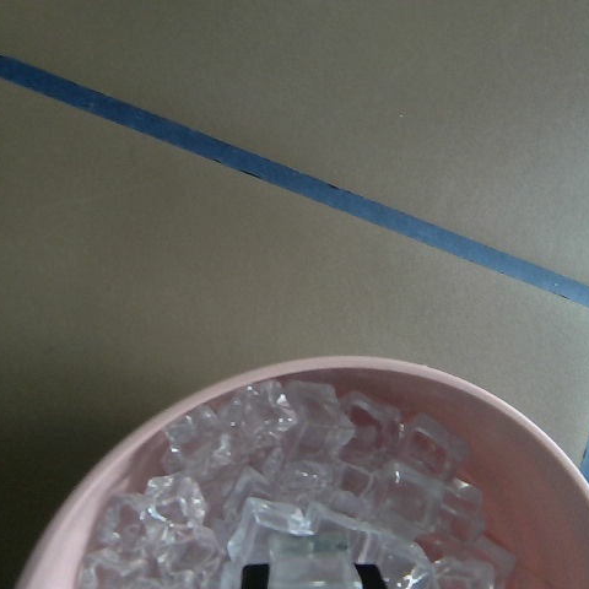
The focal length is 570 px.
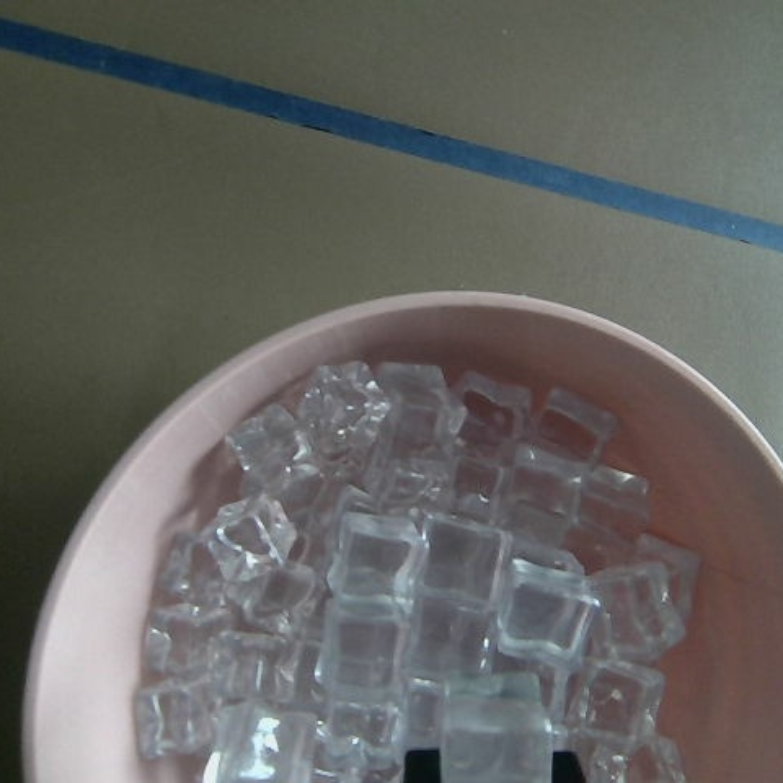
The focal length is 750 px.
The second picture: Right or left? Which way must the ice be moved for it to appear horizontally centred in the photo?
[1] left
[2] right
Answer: 1
